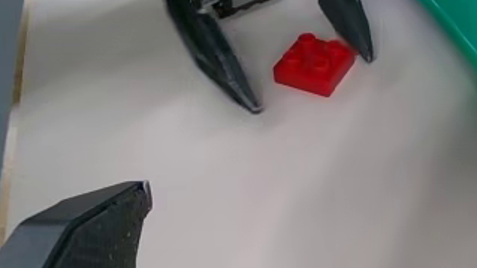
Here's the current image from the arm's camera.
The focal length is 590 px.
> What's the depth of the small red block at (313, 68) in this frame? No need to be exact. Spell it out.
eleven inches
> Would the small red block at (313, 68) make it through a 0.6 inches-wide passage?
no
